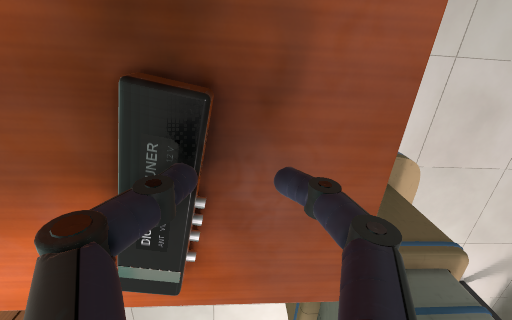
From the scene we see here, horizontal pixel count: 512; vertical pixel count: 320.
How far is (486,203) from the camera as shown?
105.7 centimetres

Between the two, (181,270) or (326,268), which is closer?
(181,270)

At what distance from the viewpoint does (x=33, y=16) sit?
0.443 feet

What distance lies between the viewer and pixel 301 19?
14.5 cm

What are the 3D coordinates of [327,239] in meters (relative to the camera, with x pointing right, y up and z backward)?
(0.065, -0.073, -0.221)

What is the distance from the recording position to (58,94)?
153 millimetres

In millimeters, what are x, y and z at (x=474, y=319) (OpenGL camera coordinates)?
(356, -260, -393)

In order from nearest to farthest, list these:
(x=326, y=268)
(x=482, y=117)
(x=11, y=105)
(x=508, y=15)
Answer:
(x=11, y=105) < (x=326, y=268) < (x=508, y=15) < (x=482, y=117)

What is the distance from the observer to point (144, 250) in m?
0.177

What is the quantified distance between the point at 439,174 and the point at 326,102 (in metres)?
1.067

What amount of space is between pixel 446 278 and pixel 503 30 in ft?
2.676

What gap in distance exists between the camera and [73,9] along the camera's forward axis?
135 mm

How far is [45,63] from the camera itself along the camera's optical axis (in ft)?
0.476

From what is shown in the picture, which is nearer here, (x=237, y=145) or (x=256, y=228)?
(x=237, y=145)

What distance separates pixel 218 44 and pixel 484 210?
1.421 meters

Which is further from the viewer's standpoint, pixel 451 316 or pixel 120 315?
pixel 451 316

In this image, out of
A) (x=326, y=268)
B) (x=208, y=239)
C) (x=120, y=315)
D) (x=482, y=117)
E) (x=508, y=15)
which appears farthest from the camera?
(x=482, y=117)

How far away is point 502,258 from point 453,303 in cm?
122.9

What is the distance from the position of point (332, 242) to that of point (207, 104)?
16.9 cm

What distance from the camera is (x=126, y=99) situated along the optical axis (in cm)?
13.2

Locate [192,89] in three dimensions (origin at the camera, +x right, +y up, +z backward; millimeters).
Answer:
(-36, 40, -138)

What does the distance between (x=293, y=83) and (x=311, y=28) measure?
3.3 cm

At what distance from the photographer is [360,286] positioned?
67 millimetres
